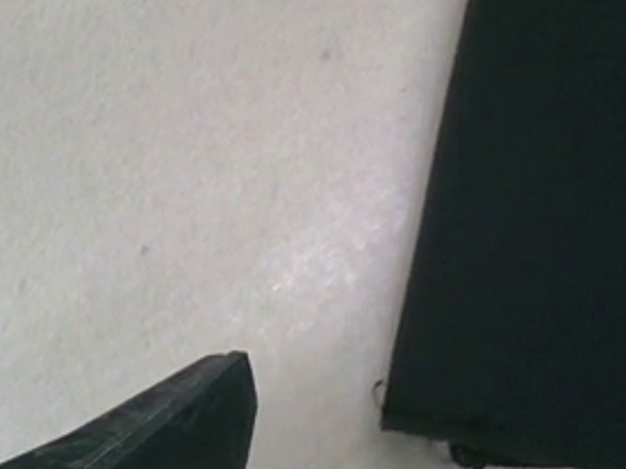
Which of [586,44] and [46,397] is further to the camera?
[46,397]

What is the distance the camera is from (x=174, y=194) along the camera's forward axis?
23.2cm

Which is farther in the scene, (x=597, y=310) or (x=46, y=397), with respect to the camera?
(x=46, y=397)

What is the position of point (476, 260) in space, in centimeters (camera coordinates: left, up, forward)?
(-3.6, -0.6, 21.0)

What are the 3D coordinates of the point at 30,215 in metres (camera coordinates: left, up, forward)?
(0.059, 0.004, 0.230)

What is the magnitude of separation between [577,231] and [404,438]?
2.56 inches

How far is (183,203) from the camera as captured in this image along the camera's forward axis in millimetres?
232

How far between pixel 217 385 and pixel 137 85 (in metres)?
0.115

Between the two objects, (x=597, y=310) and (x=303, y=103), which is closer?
(x=597, y=310)

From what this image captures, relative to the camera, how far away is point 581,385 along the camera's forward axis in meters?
0.186

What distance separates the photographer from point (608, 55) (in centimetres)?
19.4

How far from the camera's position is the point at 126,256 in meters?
0.229

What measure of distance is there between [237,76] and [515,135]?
0.068 m

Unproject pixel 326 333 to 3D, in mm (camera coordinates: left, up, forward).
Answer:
(-4, -22, 228)

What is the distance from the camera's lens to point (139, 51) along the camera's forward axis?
0.777ft

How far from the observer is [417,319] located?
21.8cm

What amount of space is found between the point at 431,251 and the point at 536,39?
0.052 meters

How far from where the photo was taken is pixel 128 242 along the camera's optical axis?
23.0 cm

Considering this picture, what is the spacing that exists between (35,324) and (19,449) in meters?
0.026

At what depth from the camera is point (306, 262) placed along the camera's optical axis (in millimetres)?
230

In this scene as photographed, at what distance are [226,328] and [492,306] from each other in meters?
0.061
